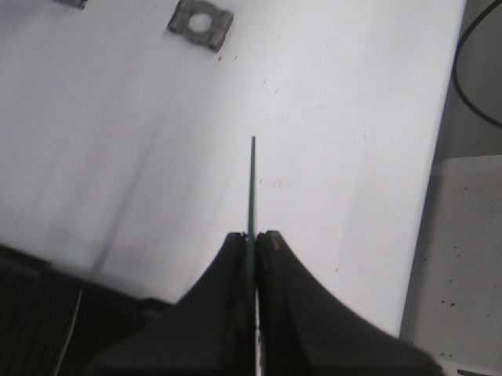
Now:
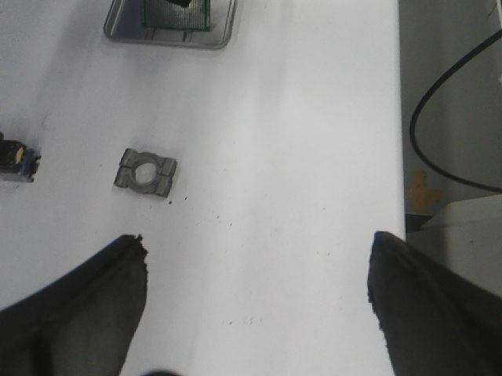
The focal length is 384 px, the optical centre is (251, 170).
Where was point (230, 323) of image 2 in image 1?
[261, 177]
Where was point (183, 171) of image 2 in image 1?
[238, 29]
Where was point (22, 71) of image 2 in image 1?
out of view
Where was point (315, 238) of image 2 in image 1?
[355, 120]
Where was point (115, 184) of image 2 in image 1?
[168, 27]
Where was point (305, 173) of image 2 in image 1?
[357, 59]
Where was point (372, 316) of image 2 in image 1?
[392, 196]
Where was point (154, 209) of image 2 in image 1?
[204, 61]
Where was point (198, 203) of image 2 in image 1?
[247, 65]
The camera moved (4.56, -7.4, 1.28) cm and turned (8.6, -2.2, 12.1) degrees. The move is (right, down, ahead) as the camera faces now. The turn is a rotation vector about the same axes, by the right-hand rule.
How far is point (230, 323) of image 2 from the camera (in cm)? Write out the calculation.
Match in image 1: (261, 177)
Lens distortion: small
Corrected for the turn = (261, 177) rotated by (-8.6, 2.2, -12.1) degrees = (283, 231)
Disparity in y = 231 - 323 = -92 px
Pixels from centre = 231 - 170 = 61 px
Depth = (focal length × move down - pixels from centre × move ahead) / disparity = (384 × (-7.4) - 61 × 1.28) / (-92) = (-2841.6 - 78.08) / (-92) = -2919.68 / (-92) = 31.7 cm
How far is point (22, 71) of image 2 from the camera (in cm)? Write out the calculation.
Match in image 1: out of view, so can't triangulate
Depth by eye ≈ 43.2 cm
